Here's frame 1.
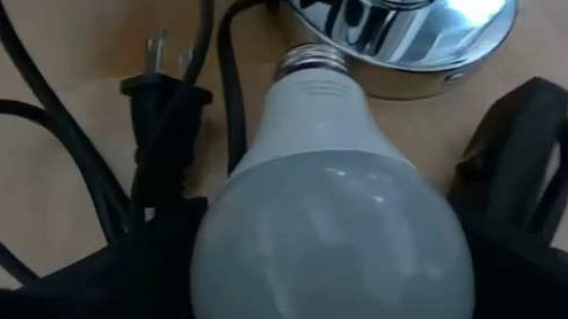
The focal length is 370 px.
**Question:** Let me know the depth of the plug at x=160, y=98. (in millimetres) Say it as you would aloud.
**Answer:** one hundred fourteen millimetres

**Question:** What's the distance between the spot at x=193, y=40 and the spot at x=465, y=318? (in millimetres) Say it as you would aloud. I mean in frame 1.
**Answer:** one hundred twenty-four millimetres

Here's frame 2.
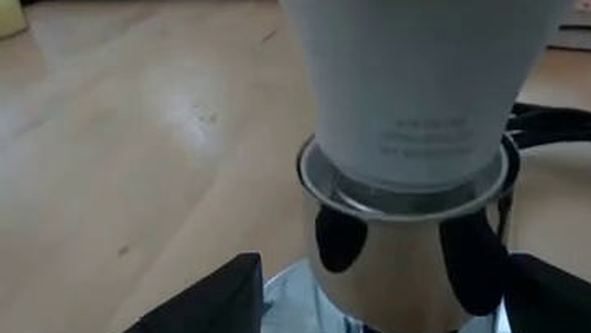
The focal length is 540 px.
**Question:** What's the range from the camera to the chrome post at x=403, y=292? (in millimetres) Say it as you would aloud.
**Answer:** eighty-three millimetres

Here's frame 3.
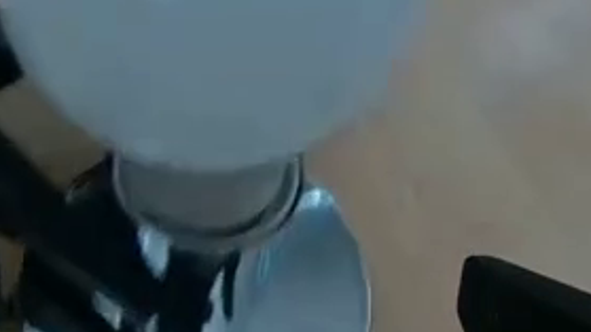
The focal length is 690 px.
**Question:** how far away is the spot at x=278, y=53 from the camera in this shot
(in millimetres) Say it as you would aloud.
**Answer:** eighty-two millimetres

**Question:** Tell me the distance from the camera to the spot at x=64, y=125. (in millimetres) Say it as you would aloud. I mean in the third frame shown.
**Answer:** two hundred thirty millimetres

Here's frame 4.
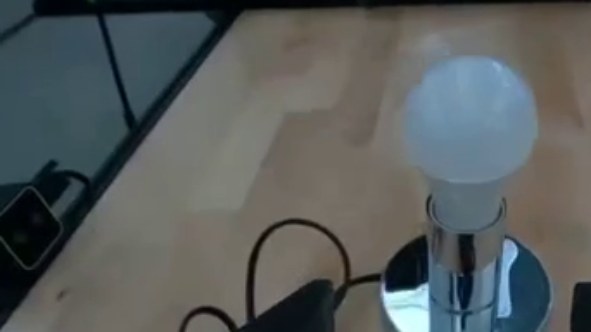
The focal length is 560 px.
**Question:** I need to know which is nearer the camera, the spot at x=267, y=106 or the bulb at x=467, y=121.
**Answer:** the bulb at x=467, y=121

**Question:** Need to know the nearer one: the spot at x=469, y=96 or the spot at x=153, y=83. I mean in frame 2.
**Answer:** the spot at x=469, y=96

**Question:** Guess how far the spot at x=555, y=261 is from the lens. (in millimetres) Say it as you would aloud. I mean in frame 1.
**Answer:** sixty-eight millimetres

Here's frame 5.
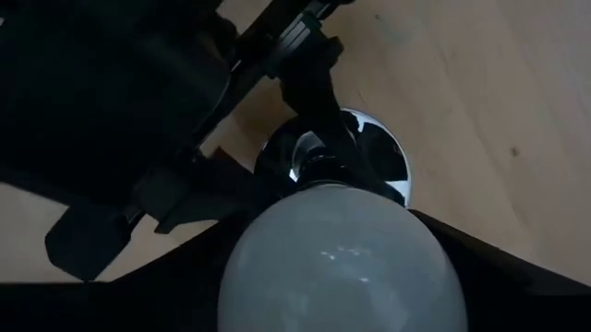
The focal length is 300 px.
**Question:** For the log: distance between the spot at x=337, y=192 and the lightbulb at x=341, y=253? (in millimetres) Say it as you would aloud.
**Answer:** sixteen millimetres

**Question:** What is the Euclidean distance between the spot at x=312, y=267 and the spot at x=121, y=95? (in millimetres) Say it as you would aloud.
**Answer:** forty-nine millimetres

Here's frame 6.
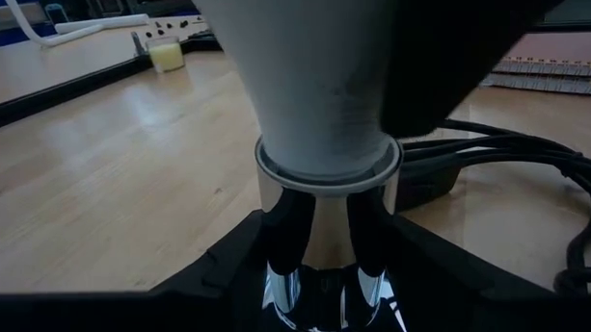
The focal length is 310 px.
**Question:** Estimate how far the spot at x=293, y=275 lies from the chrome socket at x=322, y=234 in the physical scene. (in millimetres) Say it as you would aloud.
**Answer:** twenty millimetres

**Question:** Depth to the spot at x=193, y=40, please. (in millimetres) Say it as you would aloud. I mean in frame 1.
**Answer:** one hundred forty-one millimetres

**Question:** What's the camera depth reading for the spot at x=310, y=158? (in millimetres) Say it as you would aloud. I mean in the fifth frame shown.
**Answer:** one hundred seventy millimetres

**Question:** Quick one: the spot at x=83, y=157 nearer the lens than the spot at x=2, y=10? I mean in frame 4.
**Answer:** yes

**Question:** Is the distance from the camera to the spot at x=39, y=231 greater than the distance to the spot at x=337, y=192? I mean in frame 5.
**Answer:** yes

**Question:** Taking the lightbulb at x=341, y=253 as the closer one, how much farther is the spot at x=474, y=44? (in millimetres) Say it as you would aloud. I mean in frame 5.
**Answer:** one hundred fifteen millimetres

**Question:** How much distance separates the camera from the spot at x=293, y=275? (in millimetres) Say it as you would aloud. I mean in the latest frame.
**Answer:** ninety-four millimetres

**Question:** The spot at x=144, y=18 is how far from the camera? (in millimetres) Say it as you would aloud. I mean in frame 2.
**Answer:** four hundred sixty-eight millimetres

